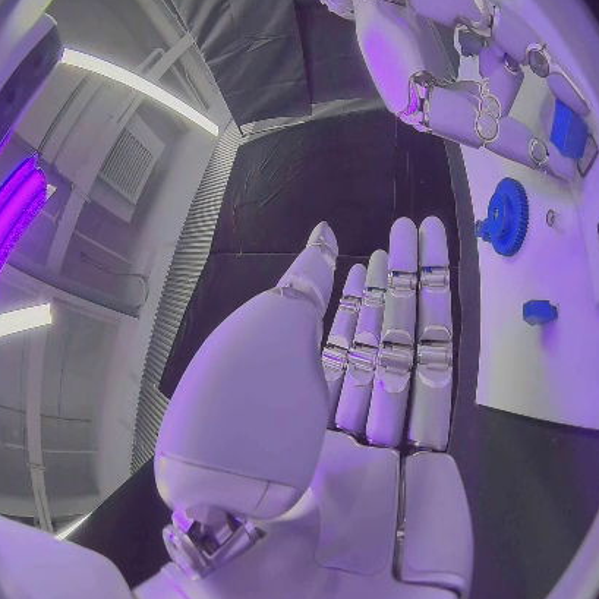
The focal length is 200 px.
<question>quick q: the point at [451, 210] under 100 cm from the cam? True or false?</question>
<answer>True.</answer>
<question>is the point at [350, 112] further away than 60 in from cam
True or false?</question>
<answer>False.</answer>
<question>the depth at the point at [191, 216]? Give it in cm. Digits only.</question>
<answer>148.4</answer>
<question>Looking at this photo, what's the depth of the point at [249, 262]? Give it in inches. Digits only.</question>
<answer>39.9</answer>
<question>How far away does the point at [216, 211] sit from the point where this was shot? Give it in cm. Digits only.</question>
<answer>131.3</answer>
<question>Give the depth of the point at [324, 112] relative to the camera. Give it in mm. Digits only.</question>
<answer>1078</answer>
